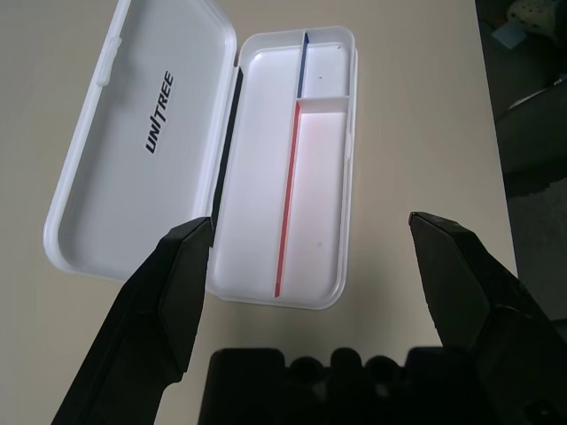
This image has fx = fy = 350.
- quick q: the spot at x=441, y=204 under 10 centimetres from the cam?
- no
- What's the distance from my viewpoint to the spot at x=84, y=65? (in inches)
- 12.3 inches
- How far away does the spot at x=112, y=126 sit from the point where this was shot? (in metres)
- 0.175 metres
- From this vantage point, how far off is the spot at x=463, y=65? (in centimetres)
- 23.7 centimetres
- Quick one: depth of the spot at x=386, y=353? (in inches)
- 7.3 inches
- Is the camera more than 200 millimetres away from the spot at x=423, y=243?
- no
